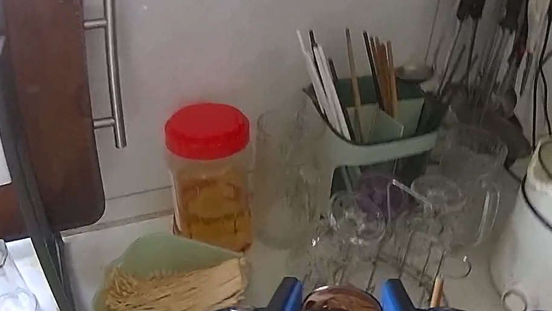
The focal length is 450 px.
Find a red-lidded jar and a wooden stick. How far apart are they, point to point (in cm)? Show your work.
Red-lidded jar: pixel (207, 135), depth ≈ 43.7 cm
Wooden stick: pixel (439, 280), depth ≈ 53.5 cm
Difference across the image ≈ 30.1 cm
Depth difference = 53.5 − 43.7 = 9.8 cm
Straight-line distance = √(difference across the image² + depth difference²) = √(30.1² + 9.8²) = 31.7 cm
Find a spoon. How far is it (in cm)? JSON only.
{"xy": [341, 310], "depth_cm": 14.9}
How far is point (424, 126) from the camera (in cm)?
59.5
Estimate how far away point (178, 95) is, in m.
0.491
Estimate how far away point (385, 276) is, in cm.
53.5
